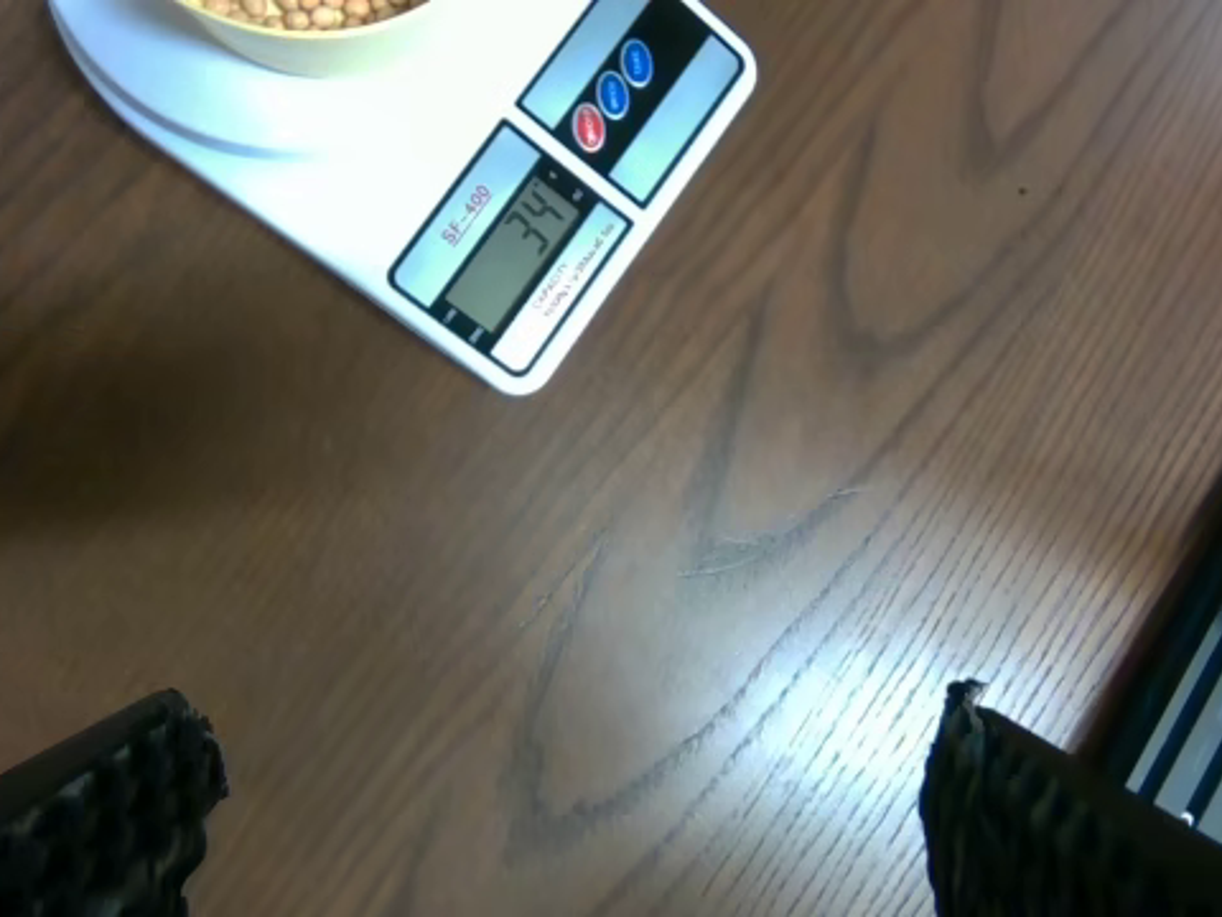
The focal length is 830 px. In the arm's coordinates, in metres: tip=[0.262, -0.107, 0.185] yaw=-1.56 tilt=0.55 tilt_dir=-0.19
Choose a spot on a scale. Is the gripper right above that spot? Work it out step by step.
Scale: pixel (474, 174)
Where the gripper would land: (507, 600)
Offset right in the picture ≈ -0.014 m
Offset up in the picture ≈ 0.141 m
Picture right, in the arm's axes = (cos(yaw), sin(yaw)) = (cos(-1.56), sin(-1.56)) = (0.011, -1.000)
Picture up, in the arm's axes = (-sin(yaw), cos(yaw)) = (1.000, 0.011)
Move = offset right × picture right + offset up × picture up = -0.014 × (0.011, -1.000) + 0.141 × (1.000, 0.011) = (0.141, 0.016) m
Goal = tip + move = (0.262, -0.107) + (0.141, 0.016) = (0.403, -0.091) m
Distance to move = √(0.141² + 0.016²) = 0.142 m
Lined up (within 0.02 m)? 0.142 ≥ 0.02, so no
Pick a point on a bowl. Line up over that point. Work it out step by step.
Bowl: pixel (360, 49)
Where the gripper would land: (507, 600)
Offset right in the picture ≈ -0.046 m
Offset up in the picture ≈ 0.155 m
Picture right, in the arm's axes = (cos(yaw), sin(yaw)) = (cos(-1.56), sin(-1.56)) = (0.011, -1.000)
Picture up, in the arm's axes = (-sin(yaw), cos(yaw)) = (1.000, 0.011)
Move = offset right × picture right + offset up × picture up = -0.046 × (0.011, -1.000) + 0.155 × (1.000, 0.011) = (0.154, 0.048) m
Goal = tip + move = (0.262, -0.107) + (0.154, 0.048) = (0.416, -0.059) m
Distance to move = √(0.154² + 0.048²) = 0.161 m
Lined up already (within 0.02 m)? 0.161 ≥ 0.02, so no
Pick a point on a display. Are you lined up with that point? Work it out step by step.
Display: pixel (530, 230)
Where the gripper would land: (507, 600)
Offset right in the picture ≈ 0.004 m
Offset up in the picture ≈ 0.124 m
Picture right, in the arm's axes = (cos(yaw), sin(yaw)) = (cos(-1.56), sin(-1.56)) = (0.011, -1.000)
Picture up, in the arm's axes = (-sin(yaw), cos(yaw)) = (1.000, 0.011)
Move = offset right × picture right + offset up × picture up = 0.004 × (0.011, -1.000) + 0.124 × (1.000, 0.011) = (0.124, -0.003) m
Goal = tip + move = (0.262, -0.107) + (0.124, -0.003) = (0.386, -0.110) m
Distance to move = √(0.124² + (-0.003)²) = 0.124 m
Lined up (within 0.02 m)? 0.124 ≥ 0.02, so no
